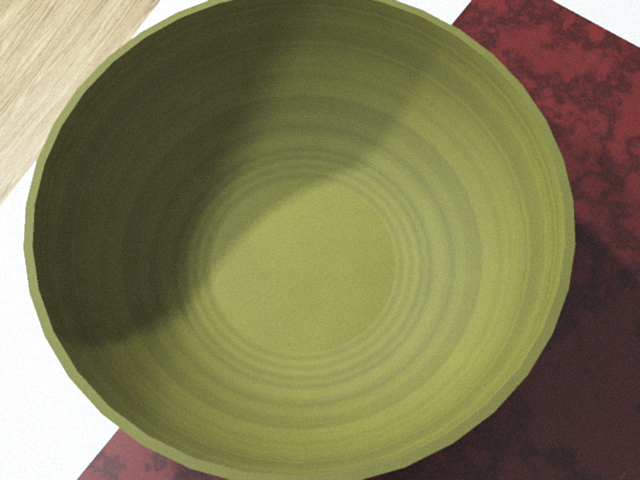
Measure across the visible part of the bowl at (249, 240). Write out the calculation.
Actual size ≈ 17.3 cm
Endpoints: (23, 240), (574, 240)
Size in pixels = 574 − 23 = 551 px
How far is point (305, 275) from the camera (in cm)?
30.4
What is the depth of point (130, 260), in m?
0.293
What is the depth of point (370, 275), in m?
0.303
